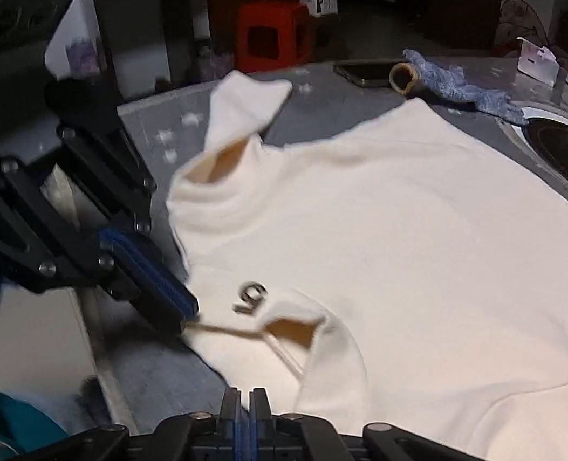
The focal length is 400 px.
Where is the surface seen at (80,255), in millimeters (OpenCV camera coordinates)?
(-83, 8, 150)

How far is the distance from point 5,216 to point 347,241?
0.195 metres

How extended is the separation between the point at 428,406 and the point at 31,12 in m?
0.256

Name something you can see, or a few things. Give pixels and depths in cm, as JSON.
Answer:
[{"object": "phone", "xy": [367, 71], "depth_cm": 50.4}, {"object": "blue rag", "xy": [459, 84], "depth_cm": 48.9}]

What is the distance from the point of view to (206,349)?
0.634ft

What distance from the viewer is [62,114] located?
18.1 cm

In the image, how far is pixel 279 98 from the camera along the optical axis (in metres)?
0.429

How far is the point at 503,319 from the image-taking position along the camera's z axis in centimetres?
21.4

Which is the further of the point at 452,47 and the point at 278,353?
the point at 452,47

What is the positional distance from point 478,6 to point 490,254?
4032 millimetres

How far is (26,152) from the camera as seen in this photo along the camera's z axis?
0.508ft

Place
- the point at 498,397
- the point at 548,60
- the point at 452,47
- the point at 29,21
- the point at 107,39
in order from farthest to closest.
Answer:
the point at 452,47 > the point at 107,39 > the point at 548,60 > the point at 498,397 > the point at 29,21

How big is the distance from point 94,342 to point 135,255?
0.071 metres

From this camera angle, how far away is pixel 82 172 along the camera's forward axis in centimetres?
17.9

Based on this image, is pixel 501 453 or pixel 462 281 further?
pixel 462 281

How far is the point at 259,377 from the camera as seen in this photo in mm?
180

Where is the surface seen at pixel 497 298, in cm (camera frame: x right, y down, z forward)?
(13.6, 3.7, 22.6)

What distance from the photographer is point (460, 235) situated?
0.878 feet
